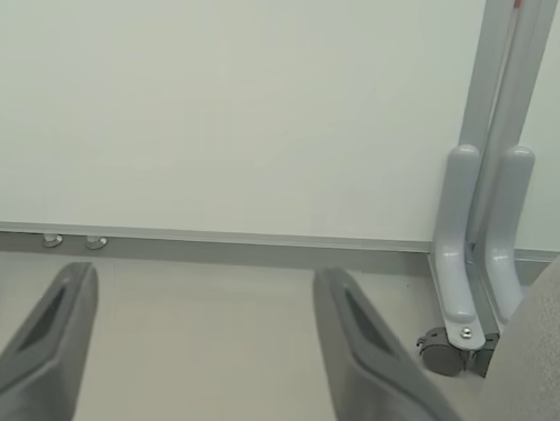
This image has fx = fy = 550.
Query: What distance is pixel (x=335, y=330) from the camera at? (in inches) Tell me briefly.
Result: 4 inches from the camera.
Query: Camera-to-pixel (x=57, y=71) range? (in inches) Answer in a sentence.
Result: Pixel (x=57, y=71) sits about 30 inches away.
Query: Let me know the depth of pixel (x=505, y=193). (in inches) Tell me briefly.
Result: Approximately 31 inches.
